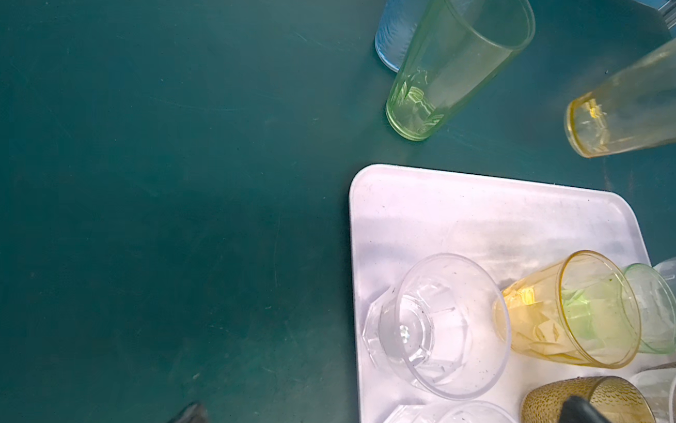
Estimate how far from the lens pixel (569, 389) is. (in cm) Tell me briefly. Seen from the camera, pixel (569, 389) lies at a depth of 24.8 cm.
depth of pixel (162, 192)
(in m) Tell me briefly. The distance between the lens and pixel (162, 192) is 0.278 m.
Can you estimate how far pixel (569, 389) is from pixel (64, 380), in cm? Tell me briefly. The actual distance between pixel (64, 380) and pixel (569, 389) is close to 34.5 cm.
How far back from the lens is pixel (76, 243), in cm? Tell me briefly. In this image, the depth of pixel (76, 243) is roughly 25.5 cm.
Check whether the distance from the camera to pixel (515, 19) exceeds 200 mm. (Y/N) Y
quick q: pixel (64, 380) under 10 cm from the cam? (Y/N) N
